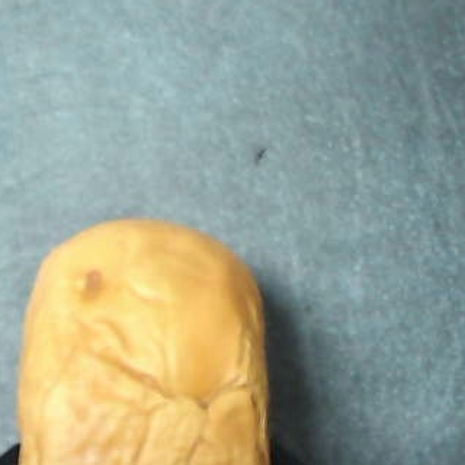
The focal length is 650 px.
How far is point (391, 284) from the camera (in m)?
0.154
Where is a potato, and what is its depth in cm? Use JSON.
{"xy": [146, 429], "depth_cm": 10.1}
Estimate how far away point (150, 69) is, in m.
0.167
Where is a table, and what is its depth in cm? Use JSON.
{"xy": [419, 180], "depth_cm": 15.7}
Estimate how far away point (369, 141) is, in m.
0.159
